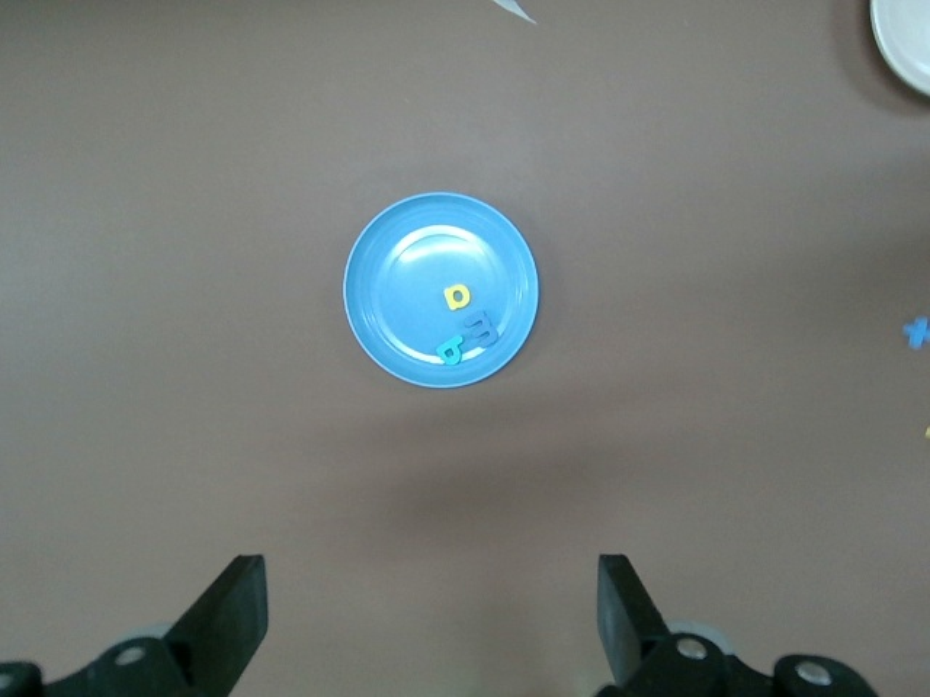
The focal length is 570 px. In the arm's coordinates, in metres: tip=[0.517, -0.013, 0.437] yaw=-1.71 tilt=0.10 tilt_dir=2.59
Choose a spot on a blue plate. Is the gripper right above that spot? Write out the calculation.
Blue plate: pixel (441, 289)
Going straight down, the gripper lands at: (475, 341)
Gap right in the picture ≈ -0.036 m
Gap up in the picture ≈ 0.055 m
Picture right, in the arm's axes = (cos(yaw), sin(yaw)) = (cos(-1.71), sin(-1.71)) = (-0.139, -0.990)
Picture up, in the arm's axes = (-sin(yaw), cos(yaw)) = (0.990, -0.139)
Move = gap right × picture right + gap up × picture up = -0.036 × (-0.139, -0.990) + 0.055 × (0.990, -0.139) = (0.059, 0.028) m
Target = tip + move = (0.517, -0.013) + (0.059, 0.028) = (0.576, 0.015) m
Length of the move = √(0.059² + 0.028²) = 0.065 m
Lined up (within 0.02 m)? 0.065 ≥ 0.02, so no
